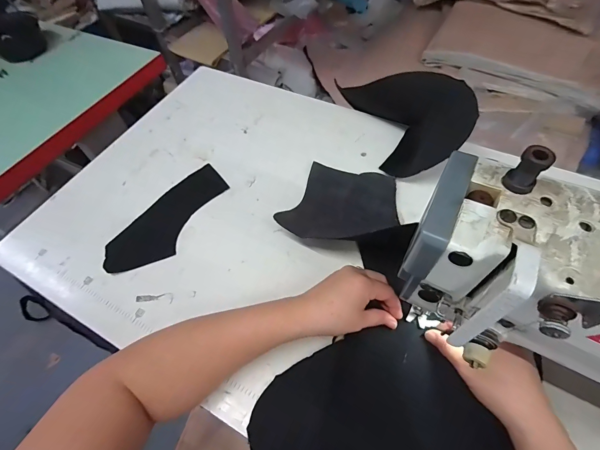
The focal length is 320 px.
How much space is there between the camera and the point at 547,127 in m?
1.175

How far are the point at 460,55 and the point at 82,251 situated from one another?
1427 mm

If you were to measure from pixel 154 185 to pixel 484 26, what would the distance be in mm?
1518

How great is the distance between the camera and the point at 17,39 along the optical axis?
0.702 metres

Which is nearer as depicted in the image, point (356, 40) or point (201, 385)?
point (201, 385)

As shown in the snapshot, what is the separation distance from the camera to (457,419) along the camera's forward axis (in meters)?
0.316

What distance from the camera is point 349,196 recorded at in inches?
18.73

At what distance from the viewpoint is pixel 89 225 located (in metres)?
0.482

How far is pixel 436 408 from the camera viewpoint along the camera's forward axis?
322mm

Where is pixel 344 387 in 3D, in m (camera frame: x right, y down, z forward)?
(0.047, 0.174, 0.336)

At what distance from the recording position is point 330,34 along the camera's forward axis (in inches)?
67.70

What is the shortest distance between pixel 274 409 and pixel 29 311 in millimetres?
1167

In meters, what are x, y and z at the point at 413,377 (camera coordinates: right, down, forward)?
(0.123, 0.165, 0.342)

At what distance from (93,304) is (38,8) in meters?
2.042

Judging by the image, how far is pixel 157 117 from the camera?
611mm

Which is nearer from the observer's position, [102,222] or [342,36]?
[102,222]

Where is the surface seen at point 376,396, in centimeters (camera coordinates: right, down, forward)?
(8.1, 18.0, 33.1)

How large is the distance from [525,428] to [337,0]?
2154 millimetres

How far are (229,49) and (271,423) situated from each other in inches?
40.07

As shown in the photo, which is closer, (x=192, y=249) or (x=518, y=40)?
(x=192, y=249)

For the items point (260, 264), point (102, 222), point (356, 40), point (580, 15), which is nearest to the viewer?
point (260, 264)

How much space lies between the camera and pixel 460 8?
1.345 meters

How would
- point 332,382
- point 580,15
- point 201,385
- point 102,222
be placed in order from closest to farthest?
point 201,385 < point 332,382 < point 102,222 < point 580,15
